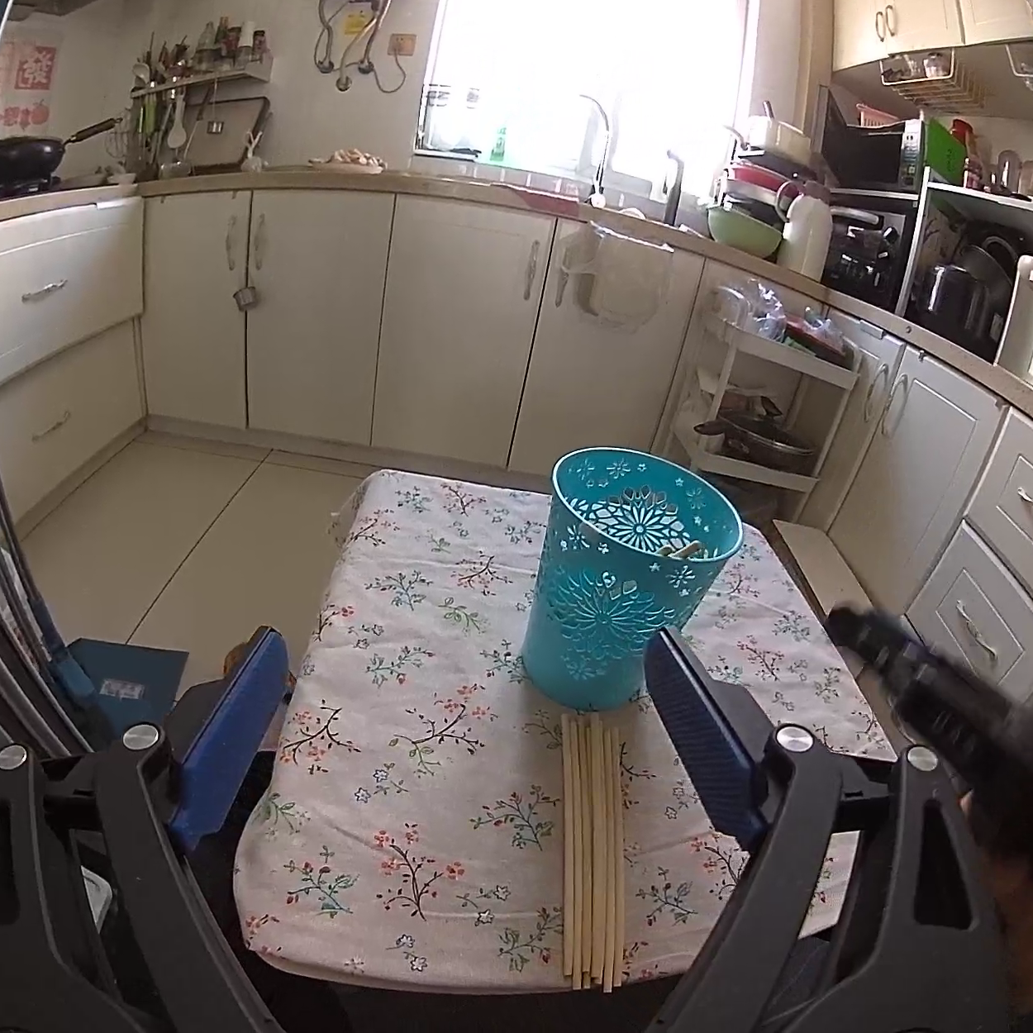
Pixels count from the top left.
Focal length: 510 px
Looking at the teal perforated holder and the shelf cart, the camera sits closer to the teal perforated holder.
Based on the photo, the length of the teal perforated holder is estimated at 0.194 meters.
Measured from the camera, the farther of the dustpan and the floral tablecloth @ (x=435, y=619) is the dustpan.
